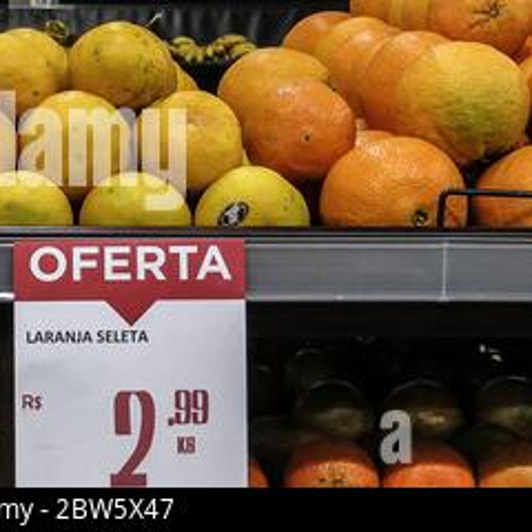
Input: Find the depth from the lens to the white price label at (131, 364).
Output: 117.8 cm
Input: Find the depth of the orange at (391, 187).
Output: 122.9 cm
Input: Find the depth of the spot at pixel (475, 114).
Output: 125.7 cm
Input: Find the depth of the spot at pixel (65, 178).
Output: 126.0 cm
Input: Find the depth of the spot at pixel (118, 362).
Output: 117.7 cm
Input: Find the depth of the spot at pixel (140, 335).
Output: 117.4 cm
